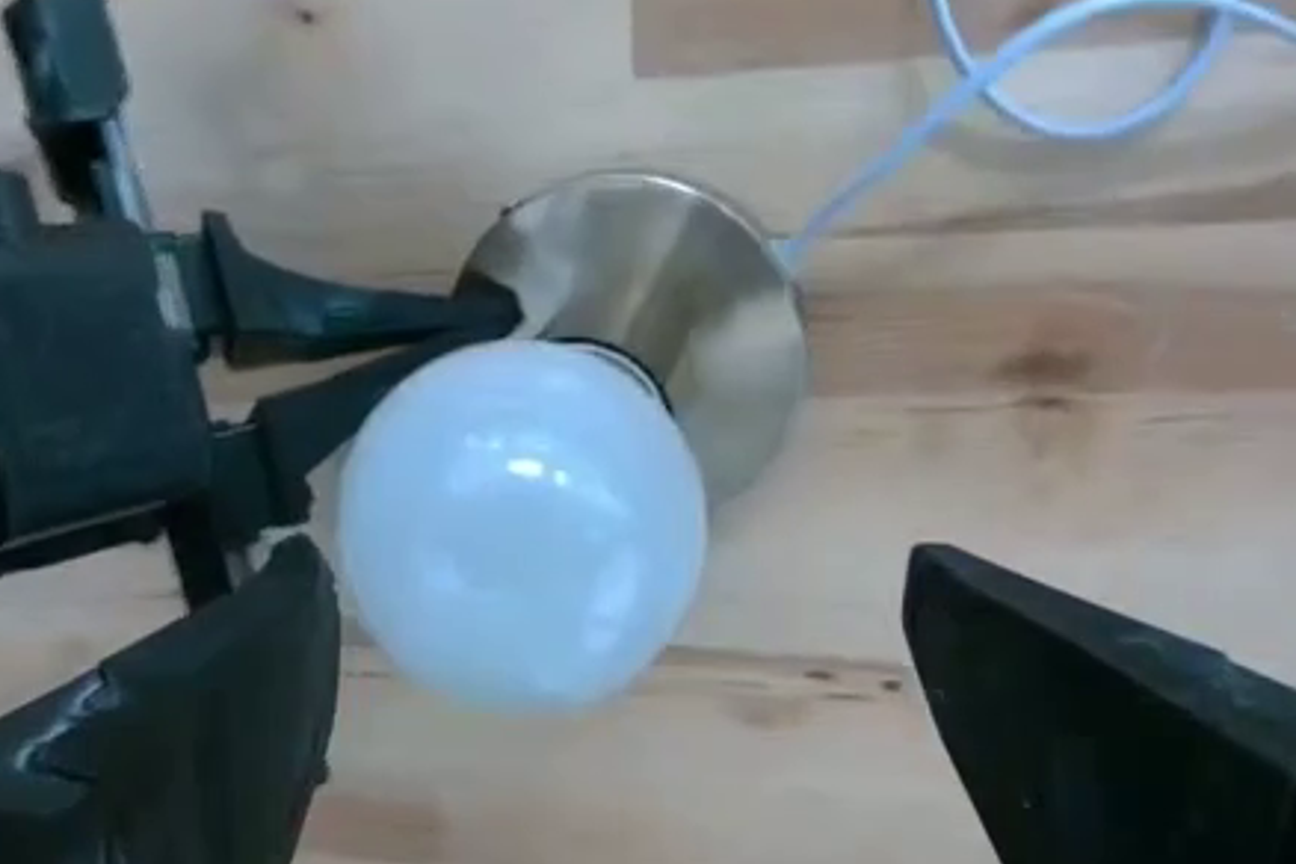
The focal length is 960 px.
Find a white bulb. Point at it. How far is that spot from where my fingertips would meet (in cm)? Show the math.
Where the fingertips would meet: at (629, 588), depth: about 10.9 cm
White bulb: at (519, 480), depth: about 13.9 cm
Forward = object depth - fingertip depth = 13.9 - 10.9 = 3.0 cm
Right of the fingertips: about -1.3 cm
Down from the fingertips: about -1.0 cm
Distance = sqrt(forward^2 + right^2 + down^2) = sqrt(3.0^2 + (-1.3)^2 + (-1.0)^2) = 3.4 cm
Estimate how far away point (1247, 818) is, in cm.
6.1
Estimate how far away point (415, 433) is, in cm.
14.3
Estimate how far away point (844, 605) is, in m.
0.286
